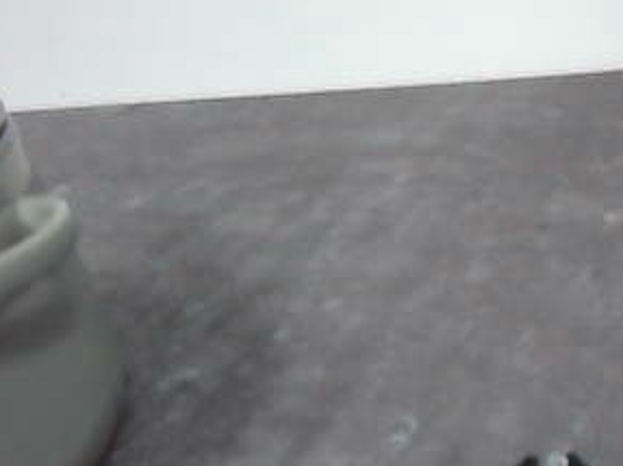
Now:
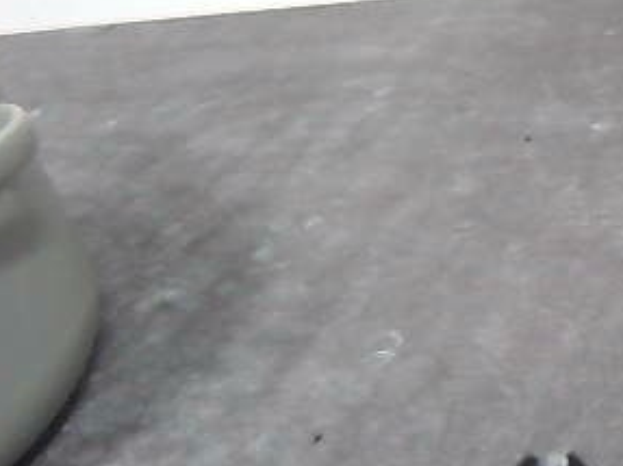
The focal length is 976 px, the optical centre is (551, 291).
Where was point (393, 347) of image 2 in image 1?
[408, 433]
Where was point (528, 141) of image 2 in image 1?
[542, 230]
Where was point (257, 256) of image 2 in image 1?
[276, 337]
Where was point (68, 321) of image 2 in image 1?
[94, 402]
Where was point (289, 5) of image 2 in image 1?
[312, 89]
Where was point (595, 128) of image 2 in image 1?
[608, 219]
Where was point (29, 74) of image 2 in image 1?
[58, 151]
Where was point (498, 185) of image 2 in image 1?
[512, 273]
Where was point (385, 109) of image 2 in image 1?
[403, 194]
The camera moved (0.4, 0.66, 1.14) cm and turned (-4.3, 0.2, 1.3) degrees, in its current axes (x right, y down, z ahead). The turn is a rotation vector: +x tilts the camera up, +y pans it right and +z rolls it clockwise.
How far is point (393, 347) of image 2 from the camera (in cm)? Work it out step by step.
Match in image 1: (408, 433)
Lens distortion: small
Without the rotation = (408, 433) rotated by (4.3, -0.2, -1.3) degrees = (408, 362)
Disparity in x = 408 - 393 = 15 px
Pixels from centre = 408 - 551 = -143 px
Depth = (focal length * move right - pixels from centre * move ahead) / disparity = (976 * 0.4 - (-143) * 1.14) / 15 = (390.4 - (-163.02)) / 15 = 553.42 / 15 = 36.9 cm
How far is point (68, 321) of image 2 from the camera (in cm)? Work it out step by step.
Match in image 1: (94, 402)
Lens distortion: small
Without the rotation = (94, 402) rotated by (4.3, -0.2, -1.3) degrees = (94, 339)
Disparity in x = 94 - 68 = 26 px
Pixels from centre = 94 - 551 = -457 px
Depth = (focal length * move right - pixels from centre * move ahead) / disparity = (976 * 0.4 - (-457) * 1.14) / 26 = (390.4 - (-520.98)) / 26 = 911.38 / 26 = 35.1 cm
